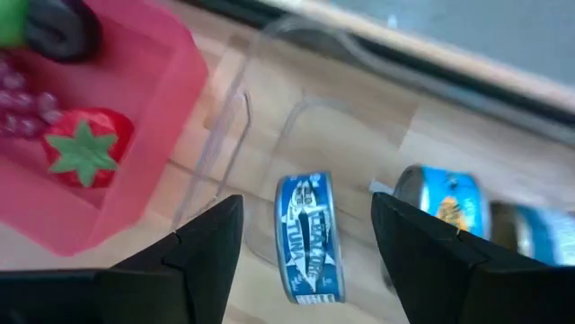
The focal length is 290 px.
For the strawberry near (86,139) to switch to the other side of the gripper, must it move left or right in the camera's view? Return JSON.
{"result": "right"}
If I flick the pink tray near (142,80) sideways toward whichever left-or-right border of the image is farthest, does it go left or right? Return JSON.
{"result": "right"}
